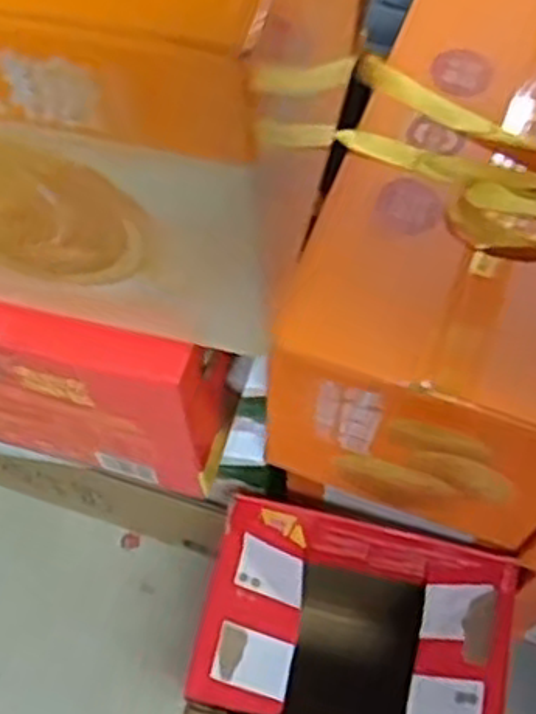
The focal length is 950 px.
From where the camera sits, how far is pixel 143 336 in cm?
57.4

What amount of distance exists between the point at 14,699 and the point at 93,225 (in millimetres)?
955

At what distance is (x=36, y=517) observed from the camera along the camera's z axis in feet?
4.37

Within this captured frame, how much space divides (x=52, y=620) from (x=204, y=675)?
47.3 cm

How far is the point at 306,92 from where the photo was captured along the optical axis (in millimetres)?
725

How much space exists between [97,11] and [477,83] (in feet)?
1.53

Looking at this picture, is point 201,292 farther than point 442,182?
No

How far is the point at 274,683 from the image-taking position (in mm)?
893

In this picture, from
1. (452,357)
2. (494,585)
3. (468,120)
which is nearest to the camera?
(452,357)

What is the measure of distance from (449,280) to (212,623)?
1.348 feet

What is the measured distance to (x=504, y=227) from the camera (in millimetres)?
675

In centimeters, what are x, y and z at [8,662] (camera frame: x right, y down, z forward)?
(-34.2, 40.1, 125.3)

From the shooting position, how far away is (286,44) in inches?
28.31

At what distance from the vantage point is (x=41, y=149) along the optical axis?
416mm

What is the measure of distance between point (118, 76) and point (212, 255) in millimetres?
122

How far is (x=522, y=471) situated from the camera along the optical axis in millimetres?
695

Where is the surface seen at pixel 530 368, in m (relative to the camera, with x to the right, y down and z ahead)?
(0.175, 0.007, 0.646)

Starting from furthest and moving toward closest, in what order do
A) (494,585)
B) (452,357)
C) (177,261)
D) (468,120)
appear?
1. (494,585)
2. (468,120)
3. (452,357)
4. (177,261)

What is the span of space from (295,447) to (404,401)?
0.18 metres

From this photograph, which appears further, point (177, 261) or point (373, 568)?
point (373, 568)

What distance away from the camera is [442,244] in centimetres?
67.3

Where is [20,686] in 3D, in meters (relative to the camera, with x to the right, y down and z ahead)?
(-0.322, 0.429, 1.240)

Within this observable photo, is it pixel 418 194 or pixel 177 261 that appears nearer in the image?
pixel 177 261
